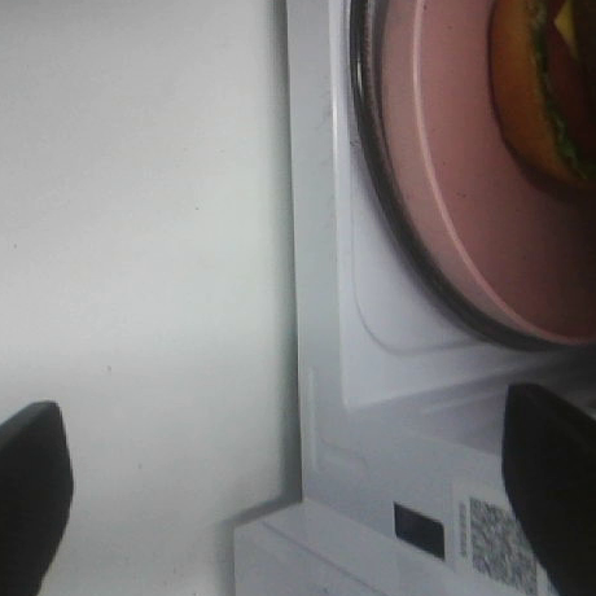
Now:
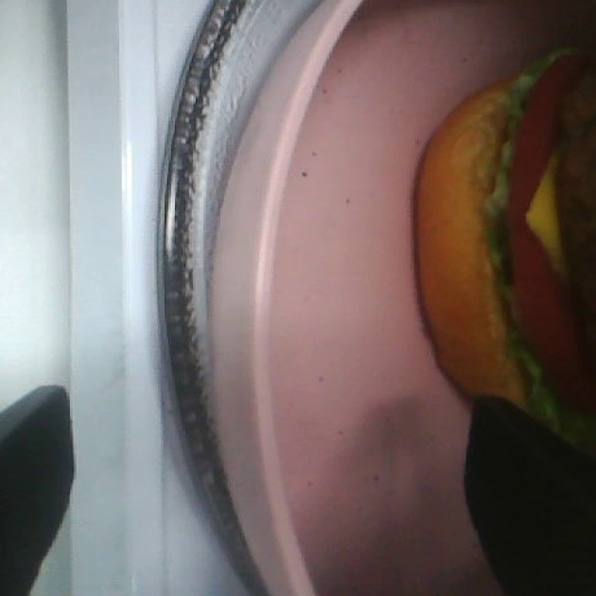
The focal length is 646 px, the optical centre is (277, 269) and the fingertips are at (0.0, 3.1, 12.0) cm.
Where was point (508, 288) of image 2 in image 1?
[545, 73]
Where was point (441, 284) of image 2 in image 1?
[505, 76]
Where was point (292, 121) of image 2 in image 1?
out of view
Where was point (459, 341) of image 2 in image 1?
[515, 111]
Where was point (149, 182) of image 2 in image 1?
out of view
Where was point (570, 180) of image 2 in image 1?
out of view
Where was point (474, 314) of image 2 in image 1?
[525, 91]
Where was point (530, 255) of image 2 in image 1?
[556, 46]
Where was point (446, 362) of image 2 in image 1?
[507, 134]
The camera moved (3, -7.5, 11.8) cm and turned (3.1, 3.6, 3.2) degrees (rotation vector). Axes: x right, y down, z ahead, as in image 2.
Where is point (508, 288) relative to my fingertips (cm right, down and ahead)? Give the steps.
Same point in image 1: (545, 73)
Lens distortion: small
With the camera's turn undone = (545, 73) rotated by (-3.1, -3.6, -3.2) degrees = (485, 102)
Parallax in y = 102 − 288 = -186 px
Pixels from centre = 102 − 269 = -167 px
Depth = (focal length × move down − pixels from centre × move ahead) ÷ parallax = (646 × (-7.5) − (-167) × 11.8) ÷ (-186) = (-4845 − (-1970.6)) ÷ (-186) = -2874.4 ÷ (-186) = 15.5 cm
Right of the camera = (x − centre x) × depth ÷ focal length = (508 − 277) × 15.5 ÷ 646 = 5.5 cm
Down from the camera = (y − centre y) × depth ÷ focal length = (288 − 269) × 15.5 ÷ 646 = 0.5 cm
Offset = (right, down, depth) − fingertips = (5.5, 0.5, 15.5) − (0.0, 3.1, 12.0) = (5.5, -2.6, 3.5) cm
Between the fingers? no
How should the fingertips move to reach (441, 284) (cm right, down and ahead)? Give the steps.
Same point in image 1: (505, 76)
Lens distortion: small
With the camera's turn undone = (505, 76) rotated by (-3.1, -3.6, -3.2) degrees = (448, 106)
Parallax in y = 106 − 284 = -178 px
Pixels from centre = 106 − 269 = -163 px
Depth = (focal length × move down − pixels from centre × move ahead) ÷ parallax = (646 × (-7.5) − (-163) × 11.8) ÷ (-178) = (-4845 − (-1923.4)) ÷ (-178) = -2921.6 ÷ (-178) = 16.4 cm
Right of the camera = (x − centre x) × depth ÷ focal length = (441 − 277) × 16.4 ÷ 646 = 4.2 cm
Down from the camera = (y − centre y) × depth ÷ focal length = (284 − 269) × 16.4 ÷ 646 = 0.4 cm
Offset = (right, down, depth) − fingertips = (4.2, 0.4, 16.4) − (0.0, 3.1, 12.0) = (4.2, -2.7, 4.4) cm
Between the fingers? no
